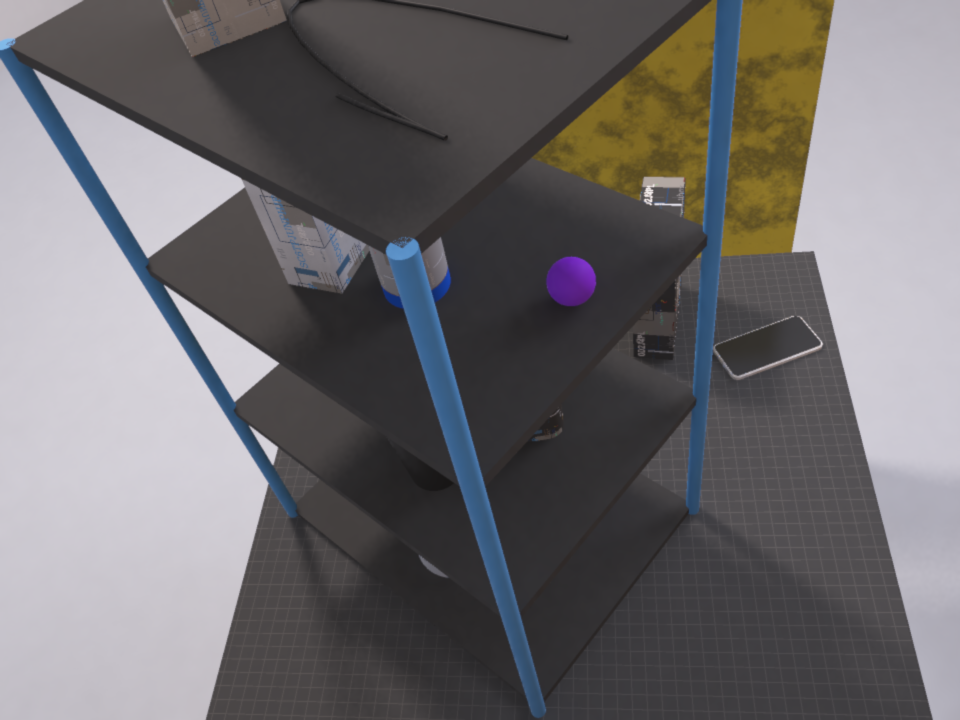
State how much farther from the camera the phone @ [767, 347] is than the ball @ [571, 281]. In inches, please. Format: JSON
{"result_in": 21.9}

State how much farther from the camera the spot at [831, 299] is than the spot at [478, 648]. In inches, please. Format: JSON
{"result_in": 52.3}

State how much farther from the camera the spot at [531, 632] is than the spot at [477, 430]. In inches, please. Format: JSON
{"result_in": 14.6}

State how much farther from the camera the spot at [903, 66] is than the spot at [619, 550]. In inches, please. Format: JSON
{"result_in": 74.4}

